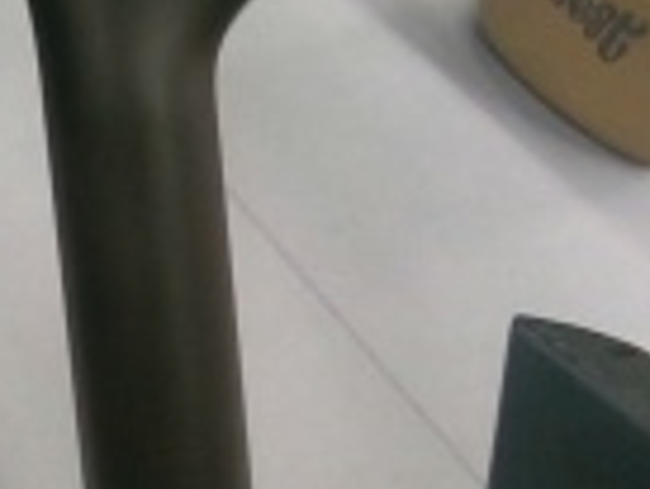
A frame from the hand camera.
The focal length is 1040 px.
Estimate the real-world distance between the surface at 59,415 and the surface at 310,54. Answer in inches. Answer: approx 5.5 in
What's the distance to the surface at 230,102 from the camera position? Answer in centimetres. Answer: Roughly 27.8 cm.
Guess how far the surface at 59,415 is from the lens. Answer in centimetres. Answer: Close to 20.4 cm.
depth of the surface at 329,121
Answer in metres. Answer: It's roughly 0.284 m from the lens.
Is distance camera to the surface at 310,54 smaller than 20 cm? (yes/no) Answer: No.
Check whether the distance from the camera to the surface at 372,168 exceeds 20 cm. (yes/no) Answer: Yes.
